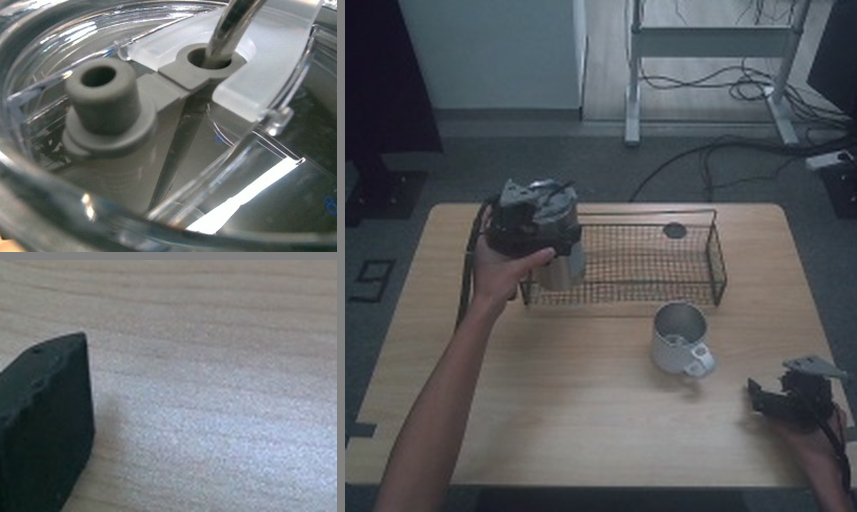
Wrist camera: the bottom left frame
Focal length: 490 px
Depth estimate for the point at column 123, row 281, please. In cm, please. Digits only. 12.5
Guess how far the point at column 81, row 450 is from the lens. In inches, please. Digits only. 3.6
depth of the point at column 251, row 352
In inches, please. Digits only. 4.4
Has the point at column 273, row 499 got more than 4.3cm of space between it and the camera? Yes
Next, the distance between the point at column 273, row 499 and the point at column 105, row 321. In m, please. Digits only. 0.058
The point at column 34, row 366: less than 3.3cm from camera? No
